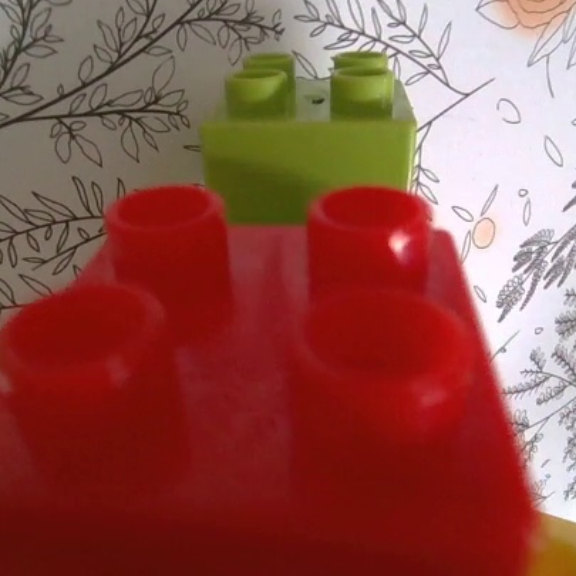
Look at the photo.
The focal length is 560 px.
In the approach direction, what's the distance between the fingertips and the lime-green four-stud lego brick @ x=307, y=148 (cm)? About 2.0 cm.
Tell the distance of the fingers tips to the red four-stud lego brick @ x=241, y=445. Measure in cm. About 5.3 cm.
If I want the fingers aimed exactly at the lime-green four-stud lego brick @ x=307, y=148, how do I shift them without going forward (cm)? Right: 0.1 cm, then up: 5.6 cm.
